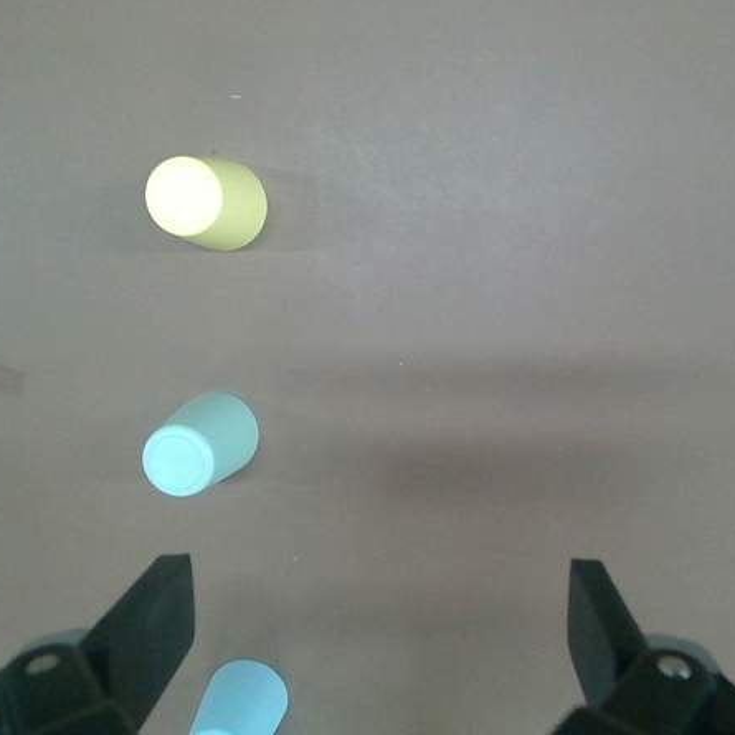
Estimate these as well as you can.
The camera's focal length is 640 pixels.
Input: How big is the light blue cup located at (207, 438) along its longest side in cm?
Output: ~10.1cm
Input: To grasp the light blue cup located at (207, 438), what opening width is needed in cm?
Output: ~6.2cm
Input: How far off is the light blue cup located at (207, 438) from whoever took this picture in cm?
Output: ~48.2cm
